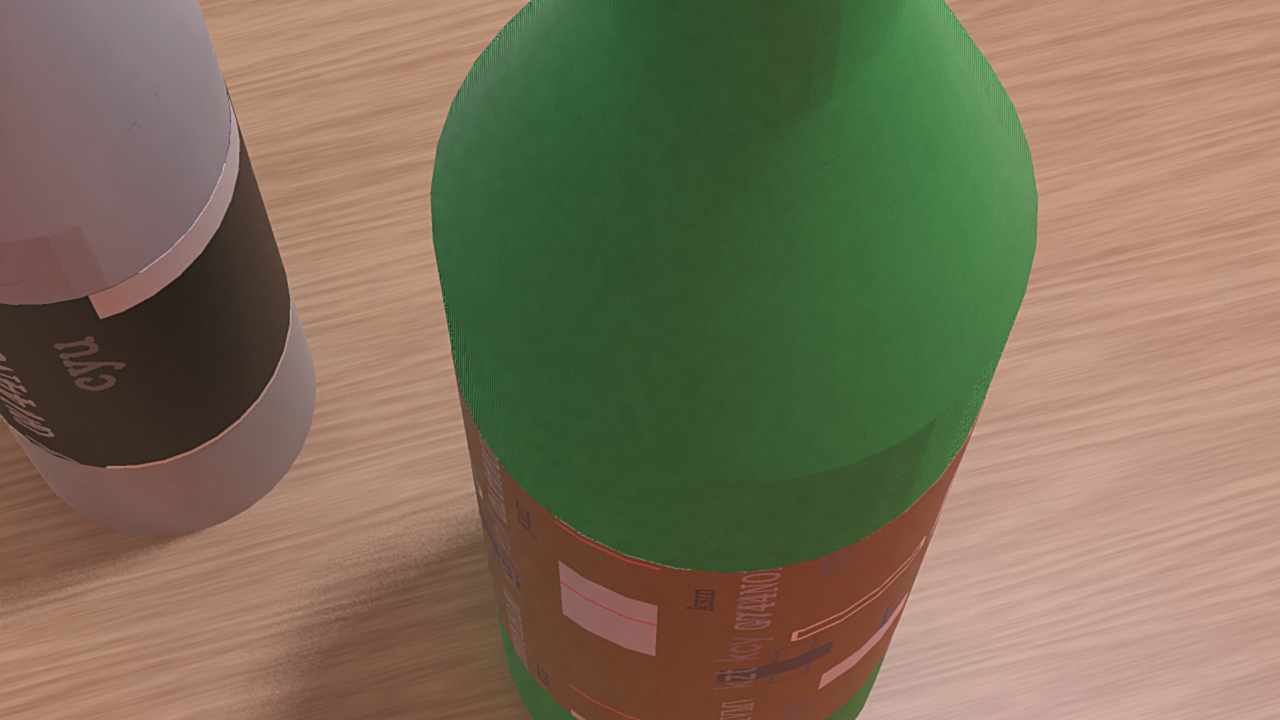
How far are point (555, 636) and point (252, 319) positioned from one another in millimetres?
85

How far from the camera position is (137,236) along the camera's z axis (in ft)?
1.185

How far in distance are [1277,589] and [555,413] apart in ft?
0.773

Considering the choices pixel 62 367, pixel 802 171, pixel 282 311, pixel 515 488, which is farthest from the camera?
pixel 282 311

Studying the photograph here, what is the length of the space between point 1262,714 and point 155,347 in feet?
0.735

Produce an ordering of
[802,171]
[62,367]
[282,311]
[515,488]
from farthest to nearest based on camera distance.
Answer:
1. [282,311]
2. [62,367]
3. [515,488]
4. [802,171]

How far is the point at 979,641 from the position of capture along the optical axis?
46.7cm

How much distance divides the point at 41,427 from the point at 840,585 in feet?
0.533

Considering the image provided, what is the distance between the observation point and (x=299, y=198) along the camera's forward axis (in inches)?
19.81

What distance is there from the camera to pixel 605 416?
28.0 centimetres

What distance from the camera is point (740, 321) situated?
26.4cm

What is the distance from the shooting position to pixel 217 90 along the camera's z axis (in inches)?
14.50

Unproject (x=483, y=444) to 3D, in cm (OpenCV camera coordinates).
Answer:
(-2.1, 1.2, 32.5)

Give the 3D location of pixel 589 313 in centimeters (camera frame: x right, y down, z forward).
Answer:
(-0.6, -0.5, 27.1)

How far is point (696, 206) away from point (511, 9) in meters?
0.276

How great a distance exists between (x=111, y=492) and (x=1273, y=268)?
24.2 cm

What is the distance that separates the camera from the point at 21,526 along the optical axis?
1.559ft

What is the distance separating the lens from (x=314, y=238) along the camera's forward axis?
50.0cm

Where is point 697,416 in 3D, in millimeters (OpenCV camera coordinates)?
(7, 7, 275)

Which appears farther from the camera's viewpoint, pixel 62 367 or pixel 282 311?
pixel 282 311

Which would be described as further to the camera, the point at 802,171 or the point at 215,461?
the point at 215,461

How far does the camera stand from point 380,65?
1.691 feet

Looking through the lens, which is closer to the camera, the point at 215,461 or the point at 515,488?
the point at 515,488
